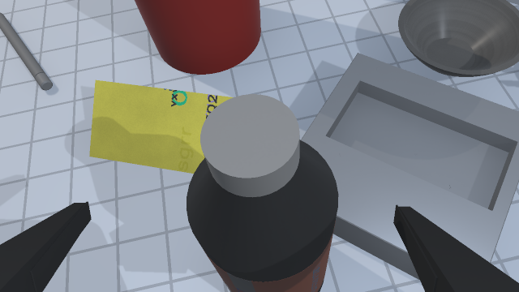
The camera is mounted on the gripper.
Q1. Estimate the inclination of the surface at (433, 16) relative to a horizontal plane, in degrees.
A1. ~49°

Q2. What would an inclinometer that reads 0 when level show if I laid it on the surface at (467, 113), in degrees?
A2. ~0°

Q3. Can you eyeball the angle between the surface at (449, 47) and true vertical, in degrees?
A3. ~90°

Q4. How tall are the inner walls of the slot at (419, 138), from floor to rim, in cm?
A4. ~1.3 cm

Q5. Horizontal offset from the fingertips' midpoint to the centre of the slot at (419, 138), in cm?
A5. ~12.5 cm

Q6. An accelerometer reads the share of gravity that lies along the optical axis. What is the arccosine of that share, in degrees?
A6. ~32°

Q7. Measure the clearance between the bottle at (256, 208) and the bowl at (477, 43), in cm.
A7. ~13.3 cm

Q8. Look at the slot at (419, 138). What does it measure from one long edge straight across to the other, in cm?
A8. ~5.0 cm

